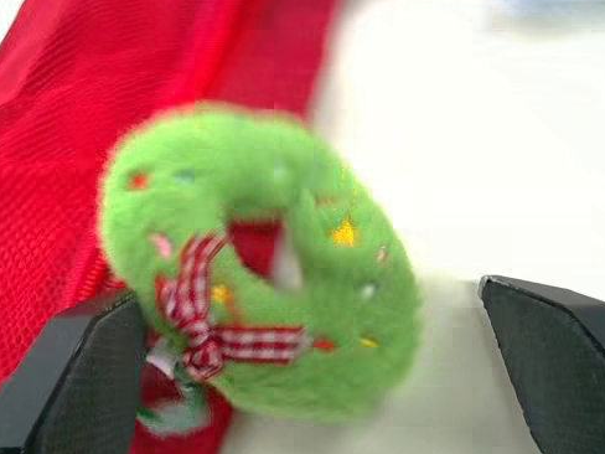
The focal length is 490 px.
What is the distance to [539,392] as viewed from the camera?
81 millimetres

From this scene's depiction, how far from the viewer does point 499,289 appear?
0.095m

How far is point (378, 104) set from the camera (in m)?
0.138

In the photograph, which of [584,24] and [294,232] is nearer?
[294,232]

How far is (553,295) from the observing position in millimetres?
82

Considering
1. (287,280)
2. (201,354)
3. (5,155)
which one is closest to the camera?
(201,354)

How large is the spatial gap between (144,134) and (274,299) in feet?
0.140

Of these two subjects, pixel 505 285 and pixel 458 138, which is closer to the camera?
pixel 505 285

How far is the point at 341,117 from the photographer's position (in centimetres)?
14.0

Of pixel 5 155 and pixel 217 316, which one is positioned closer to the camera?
pixel 217 316

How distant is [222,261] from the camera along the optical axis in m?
0.089

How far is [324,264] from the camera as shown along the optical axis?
9.6cm

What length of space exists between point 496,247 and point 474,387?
31 millimetres

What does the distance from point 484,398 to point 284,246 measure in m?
0.055

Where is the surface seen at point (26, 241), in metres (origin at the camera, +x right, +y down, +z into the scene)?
(-0.077, 0.004, 0.131)

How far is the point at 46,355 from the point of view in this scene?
0.211 feet

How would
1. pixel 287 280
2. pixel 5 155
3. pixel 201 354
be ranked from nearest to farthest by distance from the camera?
pixel 201 354 → pixel 287 280 → pixel 5 155

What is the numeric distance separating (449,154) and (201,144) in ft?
0.202

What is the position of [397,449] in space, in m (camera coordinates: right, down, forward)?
(0.018, 0.042, 0.089)

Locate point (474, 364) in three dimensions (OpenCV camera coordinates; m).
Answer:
(0.033, 0.027, 0.094)

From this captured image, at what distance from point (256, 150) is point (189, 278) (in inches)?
1.18

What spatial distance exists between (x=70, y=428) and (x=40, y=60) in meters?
0.173

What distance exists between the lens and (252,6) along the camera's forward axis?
17.1 cm
